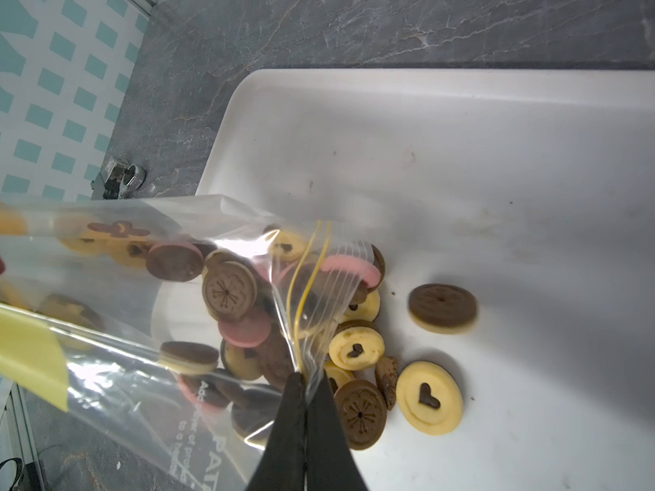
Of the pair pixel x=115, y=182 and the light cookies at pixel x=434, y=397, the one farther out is pixel x=115, y=182.
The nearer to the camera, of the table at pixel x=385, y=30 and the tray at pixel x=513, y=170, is the tray.
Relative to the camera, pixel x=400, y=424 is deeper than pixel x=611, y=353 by 3.3 cm.
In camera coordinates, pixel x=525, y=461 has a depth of 13.0 cm.
